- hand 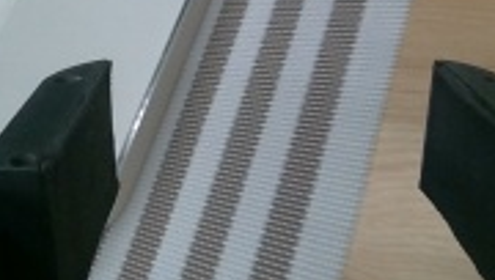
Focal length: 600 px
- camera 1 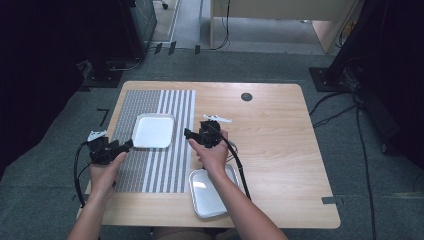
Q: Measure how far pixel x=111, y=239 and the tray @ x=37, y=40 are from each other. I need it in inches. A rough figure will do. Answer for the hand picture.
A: 4
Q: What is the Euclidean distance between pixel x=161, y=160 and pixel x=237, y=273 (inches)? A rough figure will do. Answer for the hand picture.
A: 2
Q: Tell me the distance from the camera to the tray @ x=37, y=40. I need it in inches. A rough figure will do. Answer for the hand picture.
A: 10
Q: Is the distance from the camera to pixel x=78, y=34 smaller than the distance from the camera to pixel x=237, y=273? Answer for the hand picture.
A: no
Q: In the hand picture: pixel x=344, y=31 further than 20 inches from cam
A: no
